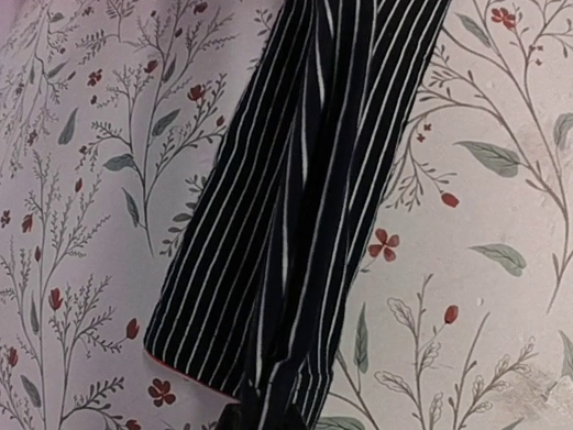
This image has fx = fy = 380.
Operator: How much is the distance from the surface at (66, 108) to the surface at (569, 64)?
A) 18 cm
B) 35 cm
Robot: B
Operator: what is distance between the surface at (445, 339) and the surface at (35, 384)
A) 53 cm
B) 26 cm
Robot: B
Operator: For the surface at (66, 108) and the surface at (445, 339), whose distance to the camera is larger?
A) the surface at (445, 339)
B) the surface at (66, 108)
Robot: B
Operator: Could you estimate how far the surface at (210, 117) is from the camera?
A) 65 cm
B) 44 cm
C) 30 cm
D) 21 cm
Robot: D
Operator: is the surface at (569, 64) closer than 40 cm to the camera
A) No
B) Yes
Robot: B
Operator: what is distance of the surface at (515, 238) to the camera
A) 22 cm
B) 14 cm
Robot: B
